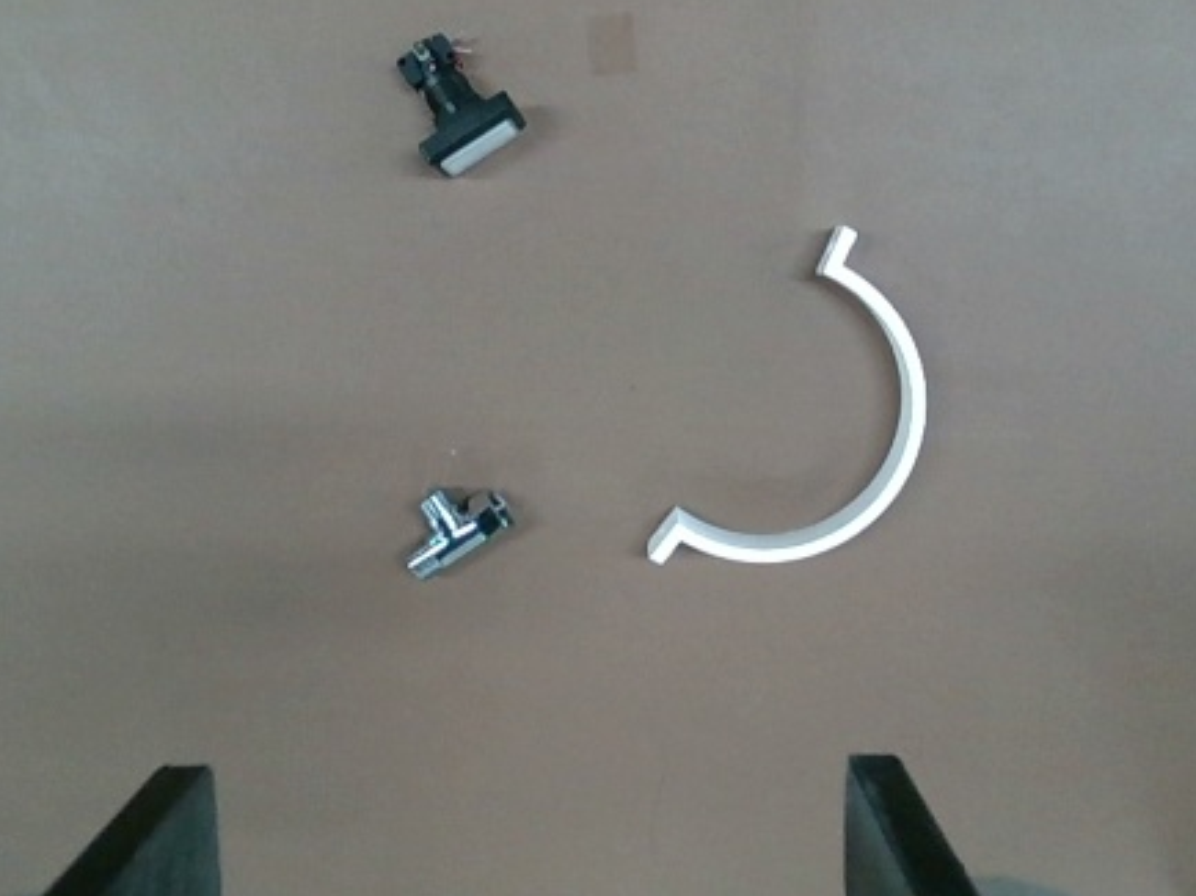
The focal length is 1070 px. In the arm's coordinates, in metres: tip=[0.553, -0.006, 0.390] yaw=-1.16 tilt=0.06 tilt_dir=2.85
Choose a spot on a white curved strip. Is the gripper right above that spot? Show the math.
White curved strip: pixel (684, 527)
Where the gripper would land: (611, 402)
Offset right in the picture ≈ 0.037 m
Offset up in the picture ≈ -0.064 m
Picture right, in the arm's axes = (cos(yaw), sin(yaw)) = (cos(-1.16), sin(-1.16)) = (0.399, -0.917)
Picture up, in the arm's axes = (-sin(yaw), cos(yaw)) = (0.917, 0.399)
Move = offset right · picture right + offset up · picture up = 0.037 · (0.399, -0.917) + (-0.064) · (0.917, 0.399) = (-0.044, -0.059) m
Target = tip + move = (0.553, -0.006) + (-0.044, -0.059) = (0.509, -0.065) m
Distance to move = √((-0.044)² + (-0.059)²) = 0.074 m
Lined up (within 0.02 m)? 0.074 ≥ 0.02, so no
